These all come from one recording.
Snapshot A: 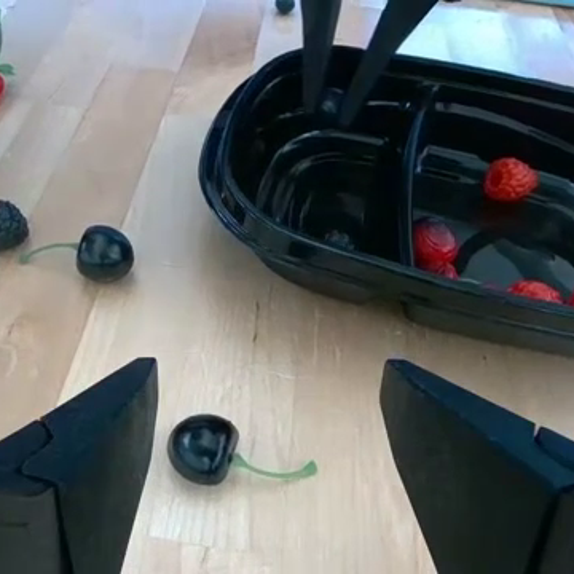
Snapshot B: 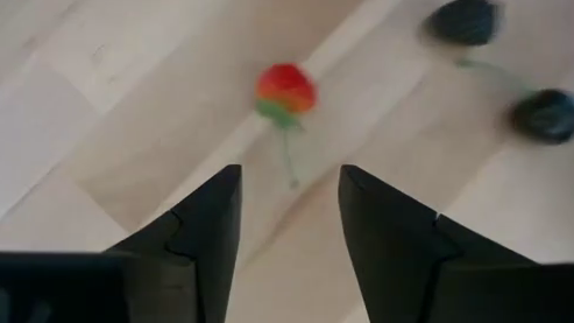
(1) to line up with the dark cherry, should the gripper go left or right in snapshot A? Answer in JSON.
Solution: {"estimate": "left"}
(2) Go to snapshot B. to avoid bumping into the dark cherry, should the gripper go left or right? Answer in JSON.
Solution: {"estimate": "left"}
